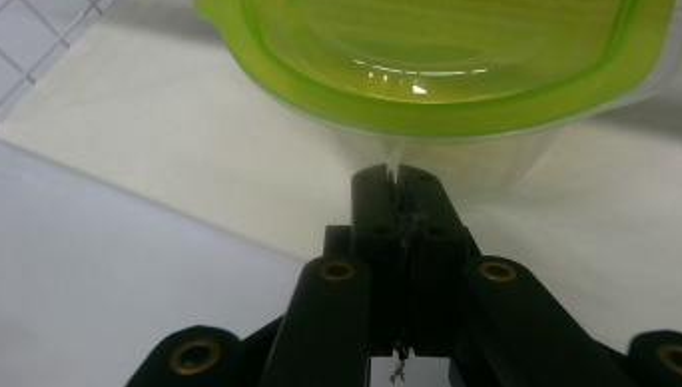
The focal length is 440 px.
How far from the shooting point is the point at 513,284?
7.1 centimetres

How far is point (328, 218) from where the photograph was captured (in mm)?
144

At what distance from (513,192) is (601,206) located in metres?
0.025

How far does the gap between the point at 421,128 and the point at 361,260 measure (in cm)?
6.2

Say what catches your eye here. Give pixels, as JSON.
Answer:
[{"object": "green lid", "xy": [455, 34]}]

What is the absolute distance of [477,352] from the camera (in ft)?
0.235

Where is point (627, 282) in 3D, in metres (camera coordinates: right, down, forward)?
(0.079, 0.024, 0.118)

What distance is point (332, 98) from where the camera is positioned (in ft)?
0.480

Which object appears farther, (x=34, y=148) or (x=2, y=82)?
(x=2, y=82)

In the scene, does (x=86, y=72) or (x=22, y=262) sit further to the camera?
(x=86, y=72)

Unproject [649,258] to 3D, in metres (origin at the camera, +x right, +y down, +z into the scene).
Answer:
(0.086, 0.018, 0.119)

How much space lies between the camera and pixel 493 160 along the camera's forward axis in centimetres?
13.8

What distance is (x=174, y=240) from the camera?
0.549 ft

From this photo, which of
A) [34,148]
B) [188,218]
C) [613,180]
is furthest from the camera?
[34,148]

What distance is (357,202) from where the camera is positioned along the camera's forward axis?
0.092m

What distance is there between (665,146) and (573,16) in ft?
0.199

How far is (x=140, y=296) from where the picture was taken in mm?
158

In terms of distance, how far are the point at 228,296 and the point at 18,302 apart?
84mm
